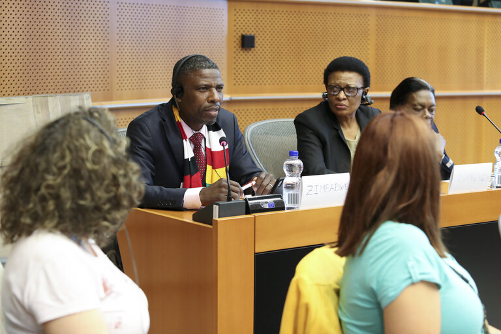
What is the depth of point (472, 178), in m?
4.57
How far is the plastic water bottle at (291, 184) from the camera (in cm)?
448.0
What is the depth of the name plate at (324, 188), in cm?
395.3
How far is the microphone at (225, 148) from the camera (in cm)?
382.8
